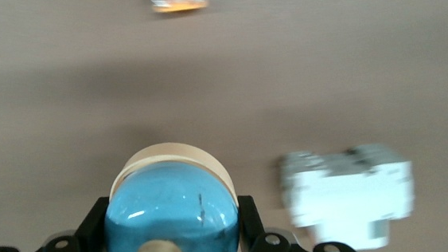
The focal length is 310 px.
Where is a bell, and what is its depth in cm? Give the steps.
Pixel: (172, 220)
Endpoints: (106, 214), (238, 214)
Span in pixels = 238 − 106 = 132 px
Real span ≈ 5.5 cm
Distance from the camera = focal length × real span / span in pixels = 310 × 5.5 / 132 = 12.9 cm
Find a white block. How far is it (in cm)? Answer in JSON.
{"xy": [348, 195], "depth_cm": 21.1}
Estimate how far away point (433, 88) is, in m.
0.227
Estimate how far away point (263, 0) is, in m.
0.218
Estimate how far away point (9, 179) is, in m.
0.259
